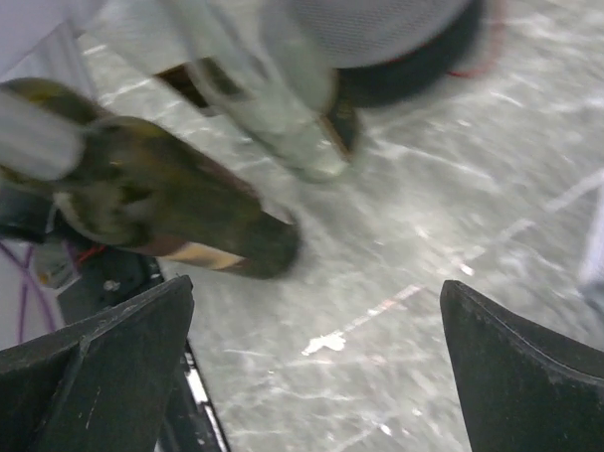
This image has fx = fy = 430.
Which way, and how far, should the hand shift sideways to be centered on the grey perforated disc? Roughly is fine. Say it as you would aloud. thirty-two millimetres to the right
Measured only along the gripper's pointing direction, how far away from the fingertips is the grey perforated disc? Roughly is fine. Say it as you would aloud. two hundred sixty-seven millimetres
